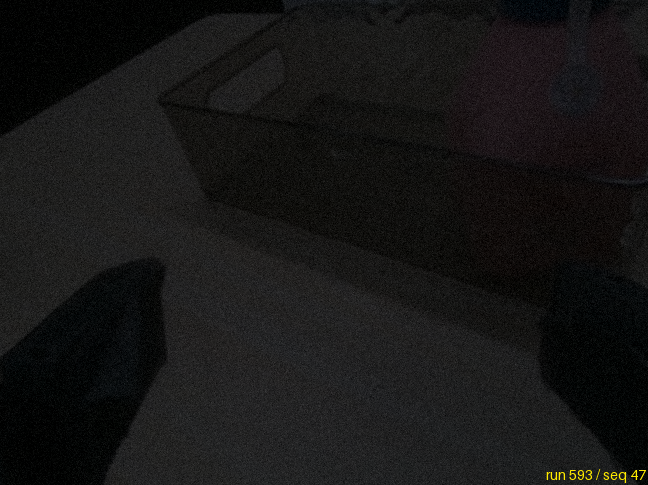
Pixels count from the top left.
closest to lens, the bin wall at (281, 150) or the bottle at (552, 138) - The bottle.
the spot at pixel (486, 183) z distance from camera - 191 mm.
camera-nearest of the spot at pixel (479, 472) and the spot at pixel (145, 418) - The spot at pixel (479, 472).
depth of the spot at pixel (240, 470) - 195 mm.
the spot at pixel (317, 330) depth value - 240 mm.
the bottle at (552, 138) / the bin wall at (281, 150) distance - 127 mm.
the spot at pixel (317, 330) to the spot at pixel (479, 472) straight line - 95 mm.
